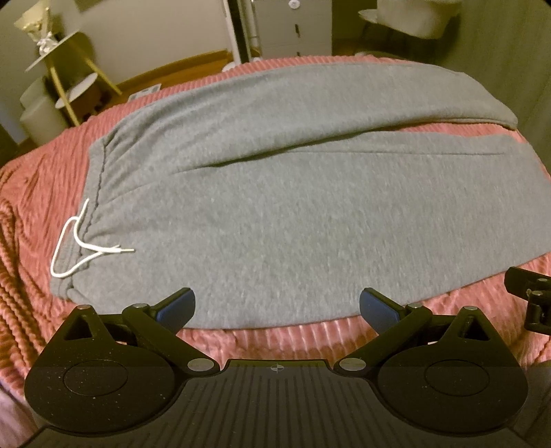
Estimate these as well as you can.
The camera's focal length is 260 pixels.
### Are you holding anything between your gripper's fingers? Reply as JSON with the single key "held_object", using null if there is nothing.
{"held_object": null}

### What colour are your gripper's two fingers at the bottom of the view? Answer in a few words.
They are black.

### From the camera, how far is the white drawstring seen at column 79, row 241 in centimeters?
Around 32.5 cm.

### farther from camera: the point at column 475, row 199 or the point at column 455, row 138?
The point at column 455, row 138.

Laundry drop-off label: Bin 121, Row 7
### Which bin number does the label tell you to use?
The label says to use bin 121.

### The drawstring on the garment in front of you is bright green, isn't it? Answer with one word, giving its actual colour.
White

